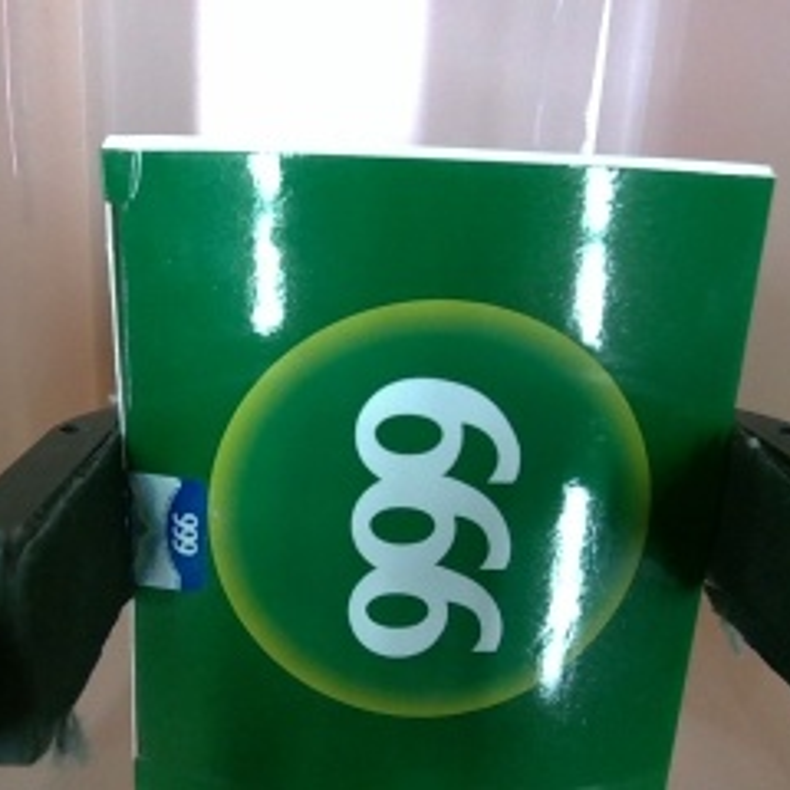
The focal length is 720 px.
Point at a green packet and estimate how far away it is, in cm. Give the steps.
Location: (432, 327)
Edge pixels: (130, 464), (722, 464)
Apparent size = 722 - 130 = 592 px
Real size ~ 7.2 cm
Depth = focal length * real size / apparent size = 720 * 7.2 / 592 = 8.8 cm
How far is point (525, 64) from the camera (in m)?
0.18
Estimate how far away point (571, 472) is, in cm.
8.5
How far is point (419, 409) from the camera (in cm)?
8.3
